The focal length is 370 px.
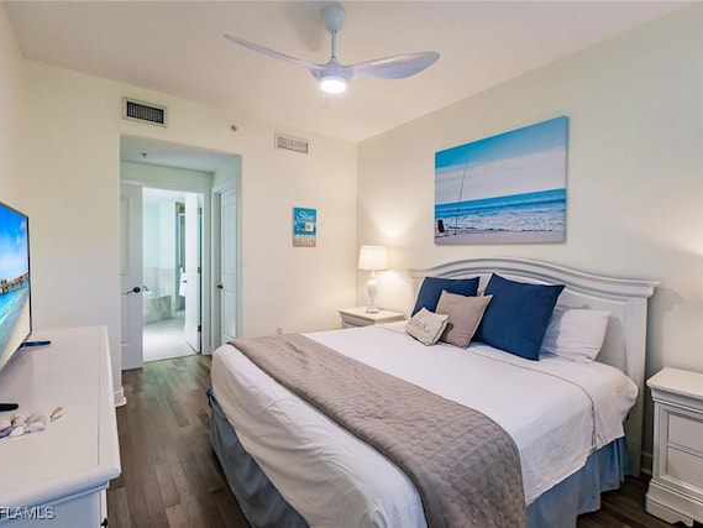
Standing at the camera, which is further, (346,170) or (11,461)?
(346,170)

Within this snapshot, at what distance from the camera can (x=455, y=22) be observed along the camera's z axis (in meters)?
2.25

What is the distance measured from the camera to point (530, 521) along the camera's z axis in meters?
1.50

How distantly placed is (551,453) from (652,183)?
179 cm

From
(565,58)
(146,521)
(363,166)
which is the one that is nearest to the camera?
(146,521)

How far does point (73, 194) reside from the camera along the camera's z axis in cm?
310

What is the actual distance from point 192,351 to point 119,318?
1865 millimetres

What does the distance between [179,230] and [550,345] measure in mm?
6508

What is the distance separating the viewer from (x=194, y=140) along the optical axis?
359cm

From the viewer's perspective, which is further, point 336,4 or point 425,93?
point 425,93

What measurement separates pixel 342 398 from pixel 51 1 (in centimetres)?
280

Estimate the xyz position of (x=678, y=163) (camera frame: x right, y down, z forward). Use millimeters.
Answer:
(1948, -595, 2111)

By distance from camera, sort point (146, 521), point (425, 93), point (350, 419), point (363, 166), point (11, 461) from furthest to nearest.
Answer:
point (363, 166), point (425, 93), point (146, 521), point (350, 419), point (11, 461)

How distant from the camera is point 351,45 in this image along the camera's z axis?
8.21 ft

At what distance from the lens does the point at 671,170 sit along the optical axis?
2.14 meters

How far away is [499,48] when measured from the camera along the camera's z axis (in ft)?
8.24

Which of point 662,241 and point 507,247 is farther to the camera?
point 507,247

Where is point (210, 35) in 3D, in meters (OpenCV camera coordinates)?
(-0.93, -1.52, 2.48)

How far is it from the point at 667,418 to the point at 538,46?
2.40m

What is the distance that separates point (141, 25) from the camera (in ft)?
7.90

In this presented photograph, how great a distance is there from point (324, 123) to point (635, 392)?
359 centimetres

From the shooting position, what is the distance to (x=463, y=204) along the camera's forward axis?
3.32 m

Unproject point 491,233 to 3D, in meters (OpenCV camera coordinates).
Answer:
(1.20, -0.26, 3.09)
